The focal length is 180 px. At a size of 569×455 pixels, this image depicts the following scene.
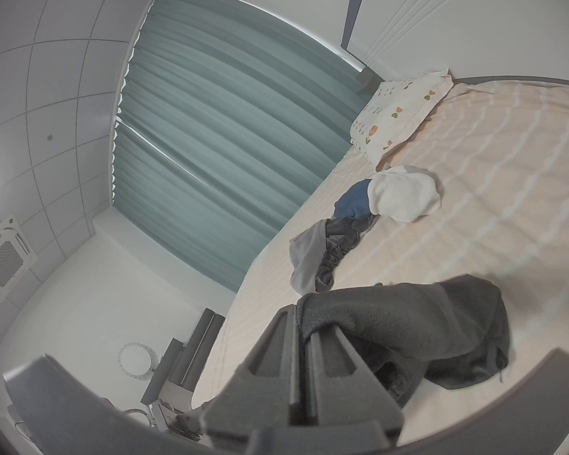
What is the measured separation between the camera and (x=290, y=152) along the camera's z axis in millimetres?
1530

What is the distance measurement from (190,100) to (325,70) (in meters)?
1.251

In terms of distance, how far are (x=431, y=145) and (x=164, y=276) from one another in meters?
3.276

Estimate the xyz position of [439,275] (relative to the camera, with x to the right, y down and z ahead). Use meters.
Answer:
(0.239, 0.080, 0.228)

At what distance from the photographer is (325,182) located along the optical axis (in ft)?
4.025

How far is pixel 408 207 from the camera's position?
0.318 metres

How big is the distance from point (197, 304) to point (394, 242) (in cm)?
302.6

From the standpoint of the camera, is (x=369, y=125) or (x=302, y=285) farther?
(x=369, y=125)

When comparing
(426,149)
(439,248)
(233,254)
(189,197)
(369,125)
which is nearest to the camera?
(439,248)

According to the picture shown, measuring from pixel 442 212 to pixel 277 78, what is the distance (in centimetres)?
151.8

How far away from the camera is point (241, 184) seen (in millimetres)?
1810

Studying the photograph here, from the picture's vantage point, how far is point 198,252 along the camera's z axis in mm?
2618

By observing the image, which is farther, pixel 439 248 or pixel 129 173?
pixel 129 173

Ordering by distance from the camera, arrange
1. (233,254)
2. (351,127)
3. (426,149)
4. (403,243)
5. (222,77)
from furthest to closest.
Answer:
(233,254) → (222,77) → (351,127) → (426,149) → (403,243)

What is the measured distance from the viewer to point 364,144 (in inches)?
25.20

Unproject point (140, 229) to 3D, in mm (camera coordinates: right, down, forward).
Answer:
(-2452, 86, 2683)

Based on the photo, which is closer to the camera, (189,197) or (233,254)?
(189,197)

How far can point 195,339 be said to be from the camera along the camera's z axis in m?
2.276

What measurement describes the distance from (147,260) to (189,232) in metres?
0.949

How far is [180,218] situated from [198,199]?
50.2 cm

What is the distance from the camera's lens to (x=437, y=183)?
1.022ft

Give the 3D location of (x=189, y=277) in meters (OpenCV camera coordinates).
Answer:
(-1.526, 0.820, 2.767)

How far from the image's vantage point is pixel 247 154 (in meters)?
1.618
